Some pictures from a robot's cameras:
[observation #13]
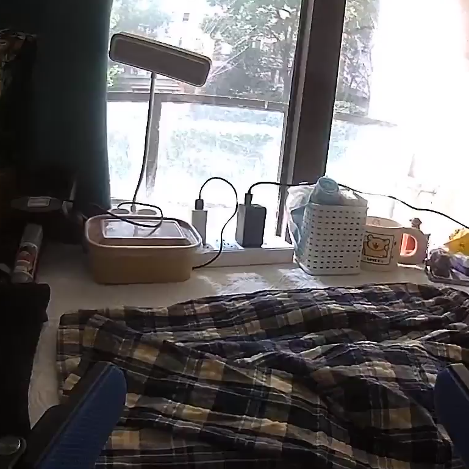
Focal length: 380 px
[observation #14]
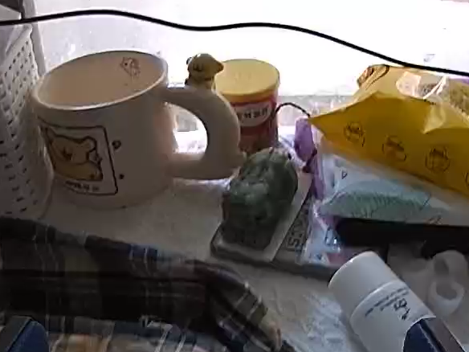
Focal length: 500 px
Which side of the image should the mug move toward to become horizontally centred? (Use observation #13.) Left.
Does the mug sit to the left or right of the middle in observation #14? Left.
